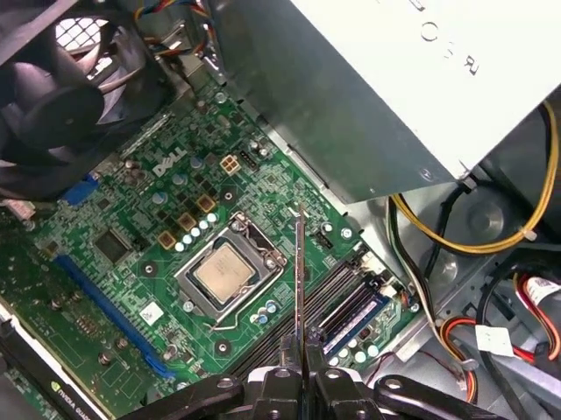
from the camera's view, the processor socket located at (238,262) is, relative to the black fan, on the right.
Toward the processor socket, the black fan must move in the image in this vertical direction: down.
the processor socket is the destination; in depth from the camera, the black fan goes farther
